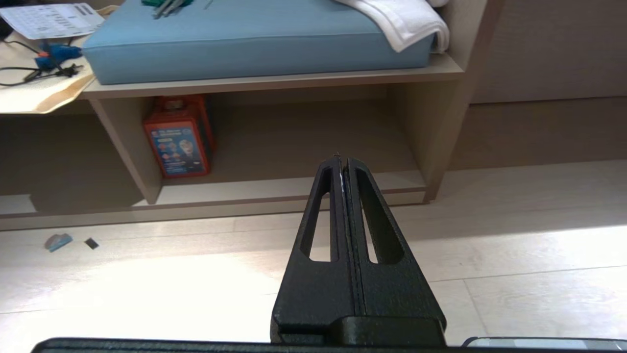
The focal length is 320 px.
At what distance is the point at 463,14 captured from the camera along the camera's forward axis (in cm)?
67.2

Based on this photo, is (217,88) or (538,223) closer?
(217,88)

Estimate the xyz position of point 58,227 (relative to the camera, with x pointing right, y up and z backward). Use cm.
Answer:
(-75.1, -14.3, -92.9)

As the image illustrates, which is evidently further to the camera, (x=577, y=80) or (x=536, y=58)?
(x=577, y=80)

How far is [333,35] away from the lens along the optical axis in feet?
2.12

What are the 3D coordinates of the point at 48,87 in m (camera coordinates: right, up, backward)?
(-0.545, 0.188, -0.650)

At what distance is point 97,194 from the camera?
3.047 ft

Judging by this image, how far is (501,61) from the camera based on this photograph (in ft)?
3.94

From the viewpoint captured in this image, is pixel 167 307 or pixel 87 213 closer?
pixel 167 307

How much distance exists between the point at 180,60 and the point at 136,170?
1.090 feet

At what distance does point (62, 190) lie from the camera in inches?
37.02

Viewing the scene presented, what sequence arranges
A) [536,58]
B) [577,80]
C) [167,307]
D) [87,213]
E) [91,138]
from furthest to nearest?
[577,80] > [536,58] > [91,138] > [87,213] > [167,307]

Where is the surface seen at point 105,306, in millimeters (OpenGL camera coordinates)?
(-503, -307, -763)

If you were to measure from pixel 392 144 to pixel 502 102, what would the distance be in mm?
628

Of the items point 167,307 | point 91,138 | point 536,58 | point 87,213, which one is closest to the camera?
point 167,307

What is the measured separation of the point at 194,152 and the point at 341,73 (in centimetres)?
49.0

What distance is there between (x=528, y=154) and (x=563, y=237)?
34.2 centimetres

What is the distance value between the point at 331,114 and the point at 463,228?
58.2 cm

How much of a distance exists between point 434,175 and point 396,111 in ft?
1.11

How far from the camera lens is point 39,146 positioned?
1.08 m

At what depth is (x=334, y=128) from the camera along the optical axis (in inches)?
43.73

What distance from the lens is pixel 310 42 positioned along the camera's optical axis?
0.65 m

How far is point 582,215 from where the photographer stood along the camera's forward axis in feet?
3.03
